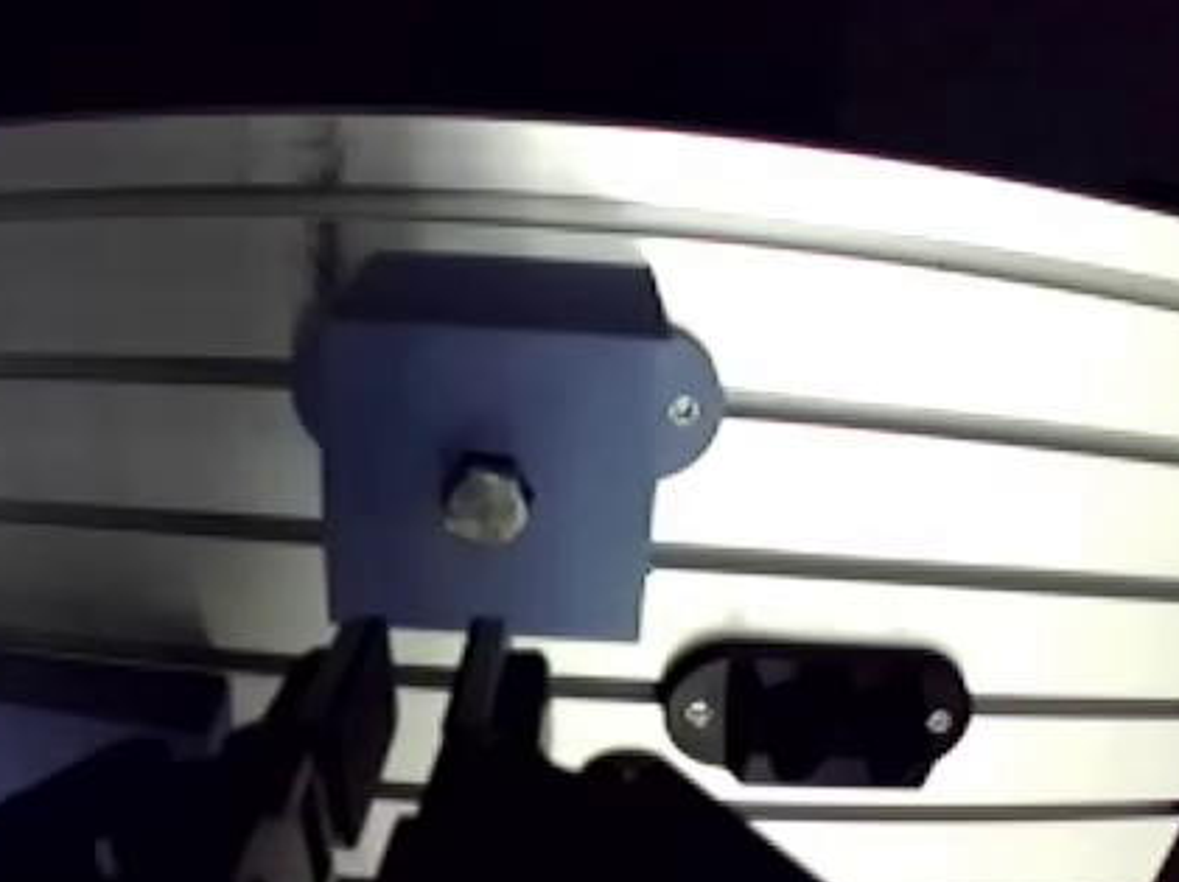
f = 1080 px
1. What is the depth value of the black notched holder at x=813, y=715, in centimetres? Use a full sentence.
The z-distance from the camera to the black notched holder at x=813, y=715 is 32.9cm.
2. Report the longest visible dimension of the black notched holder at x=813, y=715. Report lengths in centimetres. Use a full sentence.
The longest visible dimension of the black notched holder at x=813, y=715 is 10.4cm.
